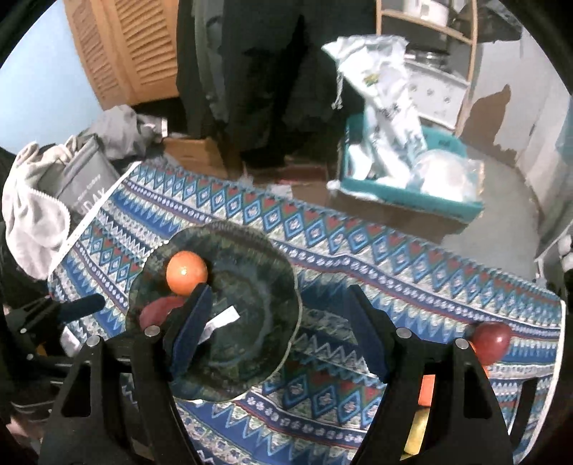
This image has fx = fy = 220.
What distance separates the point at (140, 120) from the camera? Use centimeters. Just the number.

73.8

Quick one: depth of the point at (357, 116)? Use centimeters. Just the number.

49.1

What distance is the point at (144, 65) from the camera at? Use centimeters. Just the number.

51.3

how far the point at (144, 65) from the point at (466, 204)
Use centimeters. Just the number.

103.9

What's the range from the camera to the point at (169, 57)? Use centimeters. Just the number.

47.4

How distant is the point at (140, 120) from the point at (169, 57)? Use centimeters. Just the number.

37.0

